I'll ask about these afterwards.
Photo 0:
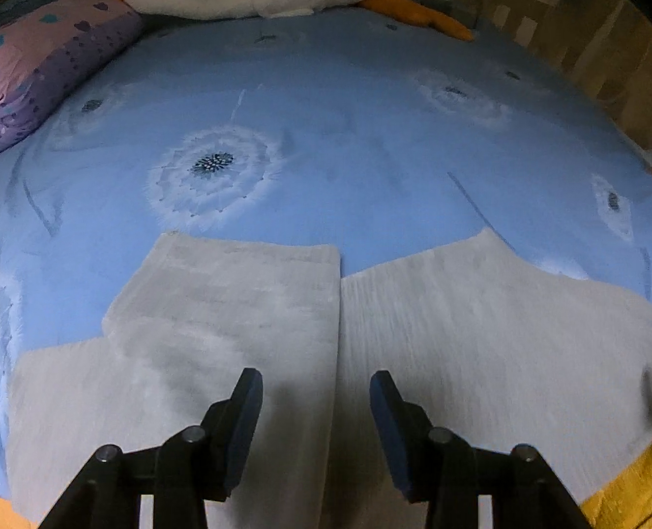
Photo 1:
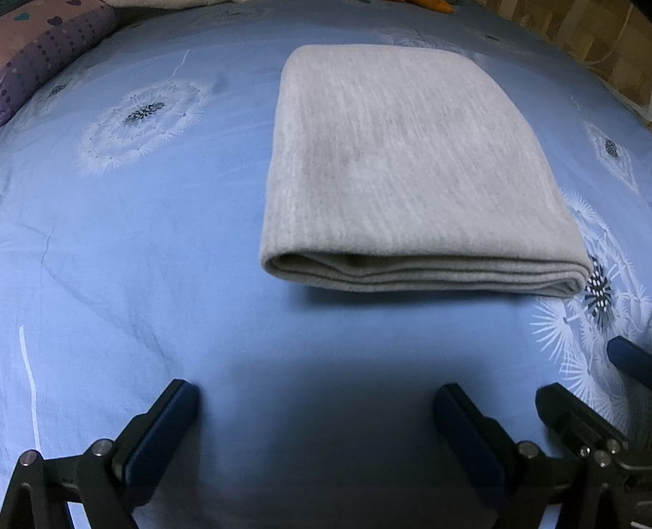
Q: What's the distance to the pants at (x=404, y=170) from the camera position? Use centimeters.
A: approximately 11.4 centimeters
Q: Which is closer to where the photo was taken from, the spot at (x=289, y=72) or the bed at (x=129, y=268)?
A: the bed at (x=129, y=268)
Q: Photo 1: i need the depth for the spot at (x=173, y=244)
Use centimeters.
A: approximately 13.7 centimeters
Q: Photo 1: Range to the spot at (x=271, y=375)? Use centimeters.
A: approximately 10.7 centimeters
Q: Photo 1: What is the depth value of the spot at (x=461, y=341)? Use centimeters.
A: approximately 11.8 centimeters
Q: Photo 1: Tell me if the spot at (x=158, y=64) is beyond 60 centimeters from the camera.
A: no
